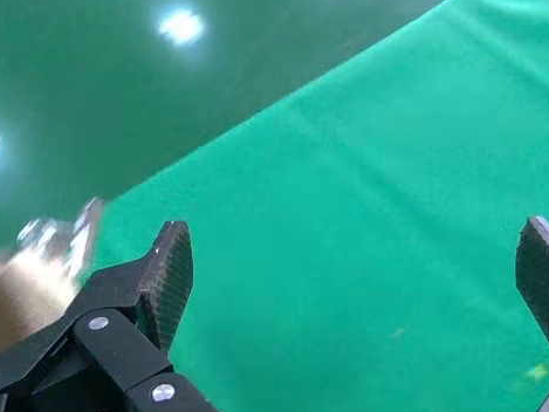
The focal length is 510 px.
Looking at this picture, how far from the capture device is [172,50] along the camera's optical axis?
588mm

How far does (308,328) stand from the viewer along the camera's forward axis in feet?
1.503

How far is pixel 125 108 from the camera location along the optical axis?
0.554m

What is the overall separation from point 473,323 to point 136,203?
0.341 meters

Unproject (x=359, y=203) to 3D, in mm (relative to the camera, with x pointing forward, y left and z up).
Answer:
(511, -87, 3)

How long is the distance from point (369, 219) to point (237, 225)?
131 millimetres

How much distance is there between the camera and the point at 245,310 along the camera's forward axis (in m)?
0.464

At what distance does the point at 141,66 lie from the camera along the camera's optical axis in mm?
578

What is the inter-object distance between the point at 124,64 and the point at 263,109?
0.533ft

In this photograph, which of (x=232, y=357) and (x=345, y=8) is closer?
(x=232, y=357)

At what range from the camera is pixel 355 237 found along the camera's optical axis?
19.51 inches

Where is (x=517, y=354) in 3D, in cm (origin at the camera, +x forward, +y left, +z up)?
(44.8, -22.4, -13.7)

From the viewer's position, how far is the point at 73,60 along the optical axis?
0.578 metres

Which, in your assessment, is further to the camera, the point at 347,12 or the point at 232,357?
the point at 347,12

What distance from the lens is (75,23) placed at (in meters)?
0.601

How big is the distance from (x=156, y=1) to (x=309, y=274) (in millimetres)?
379

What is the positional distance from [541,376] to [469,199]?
0.597 ft

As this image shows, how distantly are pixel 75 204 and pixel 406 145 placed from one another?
0.340 metres

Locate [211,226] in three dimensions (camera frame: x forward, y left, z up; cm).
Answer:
(49.9, 5.9, -2.0)

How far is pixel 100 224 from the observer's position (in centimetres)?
49.8
